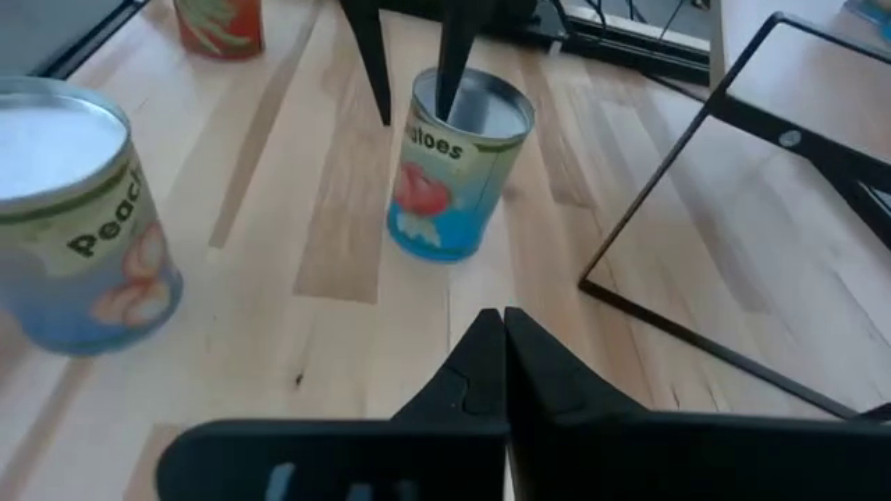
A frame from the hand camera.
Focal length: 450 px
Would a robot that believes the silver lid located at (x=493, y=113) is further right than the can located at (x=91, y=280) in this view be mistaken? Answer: no
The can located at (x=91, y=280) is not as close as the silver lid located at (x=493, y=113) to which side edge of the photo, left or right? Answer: right
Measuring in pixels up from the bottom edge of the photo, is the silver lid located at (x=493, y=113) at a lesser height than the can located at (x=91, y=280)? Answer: no
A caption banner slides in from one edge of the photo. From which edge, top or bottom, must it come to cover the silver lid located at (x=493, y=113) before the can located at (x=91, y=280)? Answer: top
